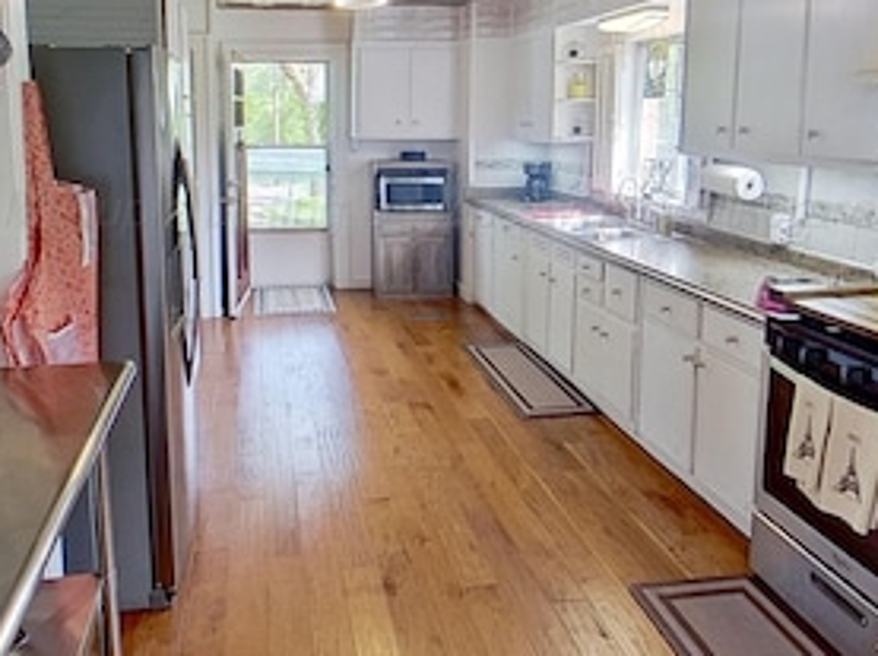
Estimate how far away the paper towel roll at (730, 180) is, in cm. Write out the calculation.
Edges: (702, 175), (766, 187)
True span ≈ 28.2 cm
Span in pixels = √((766 - 702)² + (187 - 175)²) = 65 px
Focal length ≈ 830 px
Depth = focal length × true span / span in pixels = 830 × 28.2 / 65 = 360.1 cm
